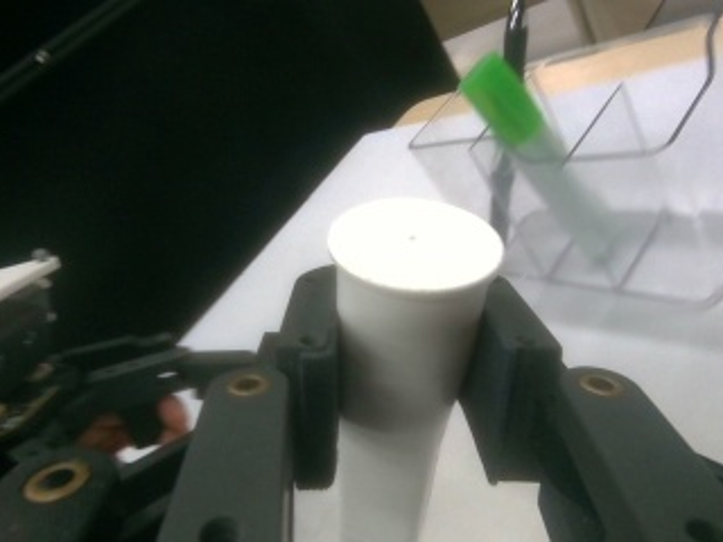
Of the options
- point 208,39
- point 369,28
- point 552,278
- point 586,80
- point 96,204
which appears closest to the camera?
point 586,80

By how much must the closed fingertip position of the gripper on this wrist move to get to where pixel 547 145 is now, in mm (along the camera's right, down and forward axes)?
(75, -62, 104)

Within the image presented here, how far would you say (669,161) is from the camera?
0.172 meters

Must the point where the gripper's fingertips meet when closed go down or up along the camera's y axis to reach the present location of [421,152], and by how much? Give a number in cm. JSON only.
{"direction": "up", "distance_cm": 6.9}

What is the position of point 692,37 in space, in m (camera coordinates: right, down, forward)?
(0.128, -0.091, 0.191)

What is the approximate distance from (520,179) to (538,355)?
0.561ft

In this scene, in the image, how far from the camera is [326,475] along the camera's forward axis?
7.5 cm

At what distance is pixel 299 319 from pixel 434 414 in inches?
1.16

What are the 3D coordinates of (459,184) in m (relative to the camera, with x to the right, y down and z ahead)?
(0.052, -0.046, 0.259)

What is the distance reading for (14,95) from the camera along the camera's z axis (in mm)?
982

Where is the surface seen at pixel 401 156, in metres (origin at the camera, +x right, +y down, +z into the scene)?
(0.042, -0.122, 0.525)

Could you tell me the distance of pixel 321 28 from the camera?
1.295 meters

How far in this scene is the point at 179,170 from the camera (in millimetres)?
1137

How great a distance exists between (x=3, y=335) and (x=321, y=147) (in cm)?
117.0

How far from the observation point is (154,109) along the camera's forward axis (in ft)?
3.627

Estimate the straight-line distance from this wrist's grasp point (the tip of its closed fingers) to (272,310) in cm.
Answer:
34.5

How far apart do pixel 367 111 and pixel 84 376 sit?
1257mm

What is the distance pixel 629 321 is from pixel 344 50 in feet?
4.188

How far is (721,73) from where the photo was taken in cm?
18.5

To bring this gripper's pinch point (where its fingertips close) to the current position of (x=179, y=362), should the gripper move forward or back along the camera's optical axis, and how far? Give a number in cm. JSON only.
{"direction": "forward", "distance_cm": 11.9}

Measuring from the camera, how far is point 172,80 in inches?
44.18

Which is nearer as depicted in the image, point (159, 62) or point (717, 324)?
point (717, 324)

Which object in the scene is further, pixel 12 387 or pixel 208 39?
pixel 208 39

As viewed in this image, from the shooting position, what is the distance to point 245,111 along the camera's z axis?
1.205 m

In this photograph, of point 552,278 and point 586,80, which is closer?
point 586,80

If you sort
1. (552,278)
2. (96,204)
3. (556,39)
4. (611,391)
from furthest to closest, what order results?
(556,39) → (96,204) → (552,278) → (611,391)

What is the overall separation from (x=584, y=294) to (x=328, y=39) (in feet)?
4.073
